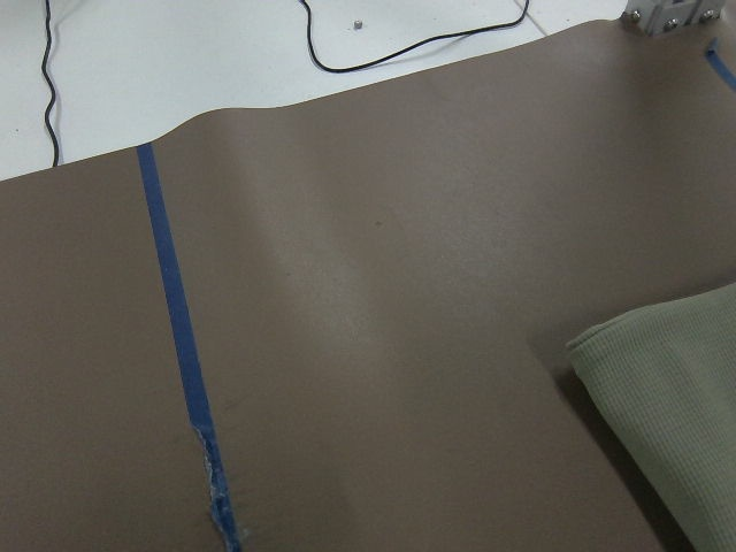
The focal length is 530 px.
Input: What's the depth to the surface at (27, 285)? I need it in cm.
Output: 29.6
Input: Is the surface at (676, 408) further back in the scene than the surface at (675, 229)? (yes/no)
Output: no
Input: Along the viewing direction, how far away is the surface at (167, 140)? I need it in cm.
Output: 35.4
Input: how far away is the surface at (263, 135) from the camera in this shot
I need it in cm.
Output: 35.6
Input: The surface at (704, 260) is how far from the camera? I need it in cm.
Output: 29.7
